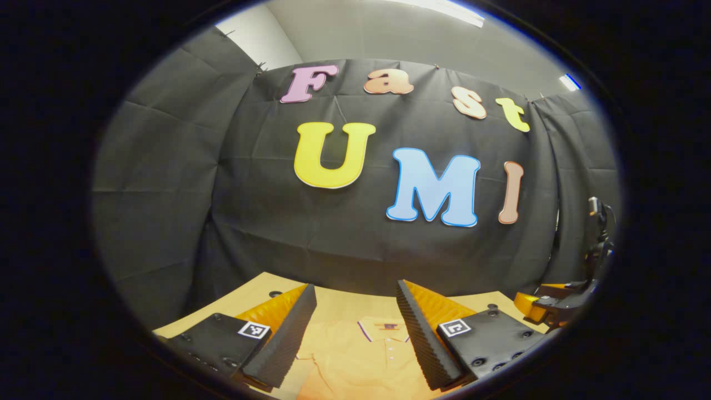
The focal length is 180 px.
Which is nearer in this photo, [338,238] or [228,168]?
[338,238]

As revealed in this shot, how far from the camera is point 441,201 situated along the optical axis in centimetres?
66.1

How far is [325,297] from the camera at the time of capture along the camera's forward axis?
2.012ft

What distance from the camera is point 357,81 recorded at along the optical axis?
2.447ft

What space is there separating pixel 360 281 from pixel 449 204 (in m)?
0.520

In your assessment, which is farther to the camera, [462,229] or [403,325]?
[462,229]

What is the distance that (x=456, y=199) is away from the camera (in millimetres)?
652

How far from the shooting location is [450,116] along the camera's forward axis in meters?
0.672

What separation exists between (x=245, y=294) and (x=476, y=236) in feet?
3.240

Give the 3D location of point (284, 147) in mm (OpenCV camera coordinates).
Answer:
(-340, -303, 767)

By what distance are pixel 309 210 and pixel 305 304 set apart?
641 mm

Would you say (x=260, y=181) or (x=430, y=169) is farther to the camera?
(x=260, y=181)

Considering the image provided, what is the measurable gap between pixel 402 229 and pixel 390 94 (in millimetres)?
732

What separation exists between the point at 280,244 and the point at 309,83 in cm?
101.1

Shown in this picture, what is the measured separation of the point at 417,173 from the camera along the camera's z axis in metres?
0.679

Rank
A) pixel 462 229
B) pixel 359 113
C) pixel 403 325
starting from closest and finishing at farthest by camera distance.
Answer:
pixel 403 325
pixel 462 229
pixel 359 113

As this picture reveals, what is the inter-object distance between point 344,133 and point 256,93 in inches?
30.64

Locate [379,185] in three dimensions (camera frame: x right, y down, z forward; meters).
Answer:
(0.094, -0.082, 0.703)

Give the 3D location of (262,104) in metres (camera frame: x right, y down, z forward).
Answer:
(-0.565, -0.683, 0.811)

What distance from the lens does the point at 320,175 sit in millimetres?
738

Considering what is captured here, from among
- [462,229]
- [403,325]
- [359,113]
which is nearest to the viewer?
[403,325]

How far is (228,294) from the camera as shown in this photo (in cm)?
45.3

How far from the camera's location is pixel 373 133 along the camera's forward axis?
71.9 cm
